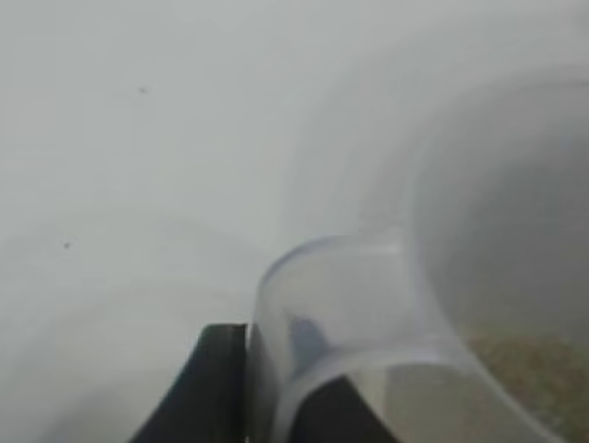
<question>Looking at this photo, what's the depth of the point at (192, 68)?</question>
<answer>24.1 centimetres.</answer>
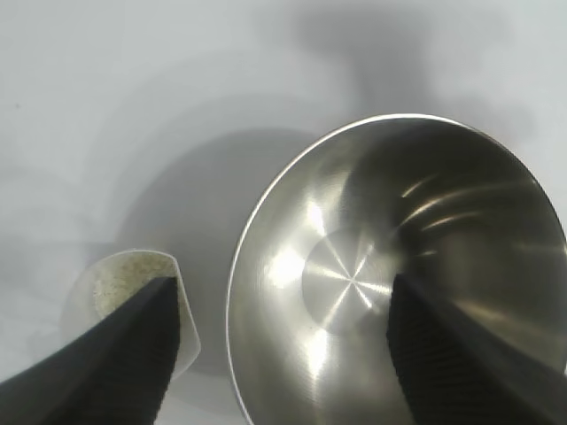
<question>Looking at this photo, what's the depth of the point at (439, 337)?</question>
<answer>9.0 centimetres.</answer>
